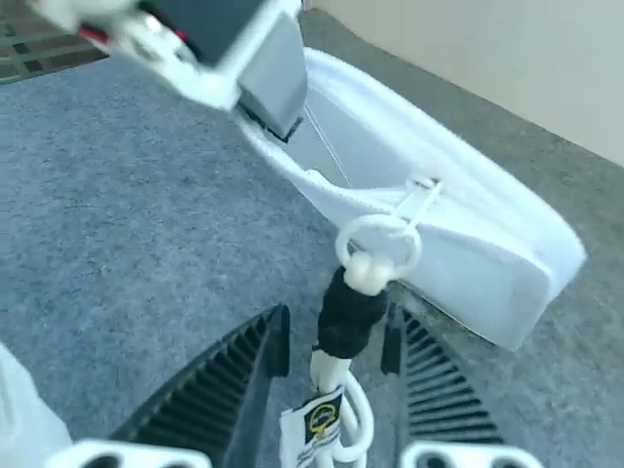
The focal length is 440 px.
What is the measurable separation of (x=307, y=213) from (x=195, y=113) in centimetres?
20.3

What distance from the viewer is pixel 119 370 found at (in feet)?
0.882

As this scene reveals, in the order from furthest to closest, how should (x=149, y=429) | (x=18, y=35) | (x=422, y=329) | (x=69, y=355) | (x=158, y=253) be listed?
(x=18, y=35), (x=158, y=253), (x=69, y=355), (x=422, y=329), (x=149, y=429)

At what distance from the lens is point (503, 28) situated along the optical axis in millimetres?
488

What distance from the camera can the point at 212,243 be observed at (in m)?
0.345

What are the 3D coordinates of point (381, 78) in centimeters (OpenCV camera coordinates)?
(7.4, -19.8, 55.9)

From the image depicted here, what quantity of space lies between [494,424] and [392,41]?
63.0 centimetres

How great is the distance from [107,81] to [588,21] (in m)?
0.523

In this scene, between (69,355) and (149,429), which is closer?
(149,429)

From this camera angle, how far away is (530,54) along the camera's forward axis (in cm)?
47.5

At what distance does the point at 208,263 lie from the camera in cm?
33.0

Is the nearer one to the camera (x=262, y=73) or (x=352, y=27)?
(x=262, y=73)

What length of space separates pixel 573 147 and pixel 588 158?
0.065ft

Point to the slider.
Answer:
(421, 191)

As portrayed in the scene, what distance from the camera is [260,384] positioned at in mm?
105

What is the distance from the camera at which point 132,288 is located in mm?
313

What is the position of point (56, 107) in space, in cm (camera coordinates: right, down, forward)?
(-29.4, -14.0, 48.5)

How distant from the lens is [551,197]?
399 mm
